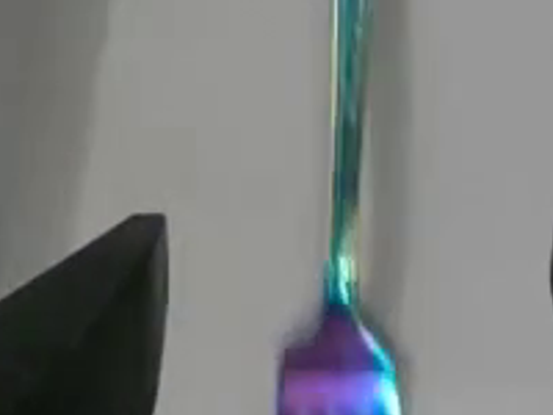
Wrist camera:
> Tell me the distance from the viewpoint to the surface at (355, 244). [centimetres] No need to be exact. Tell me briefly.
The depth of the surface at (355, 244) is 16 cm.
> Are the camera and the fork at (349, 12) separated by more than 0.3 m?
No.
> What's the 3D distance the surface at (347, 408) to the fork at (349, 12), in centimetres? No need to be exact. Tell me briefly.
The surface at (347, 408) and the fork at (349, 12) are 7 cm apart.
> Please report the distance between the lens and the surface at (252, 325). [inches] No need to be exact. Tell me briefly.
Measured from the camera, the surface at (252, 325) is 6 in away.
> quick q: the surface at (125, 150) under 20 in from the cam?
Yes.
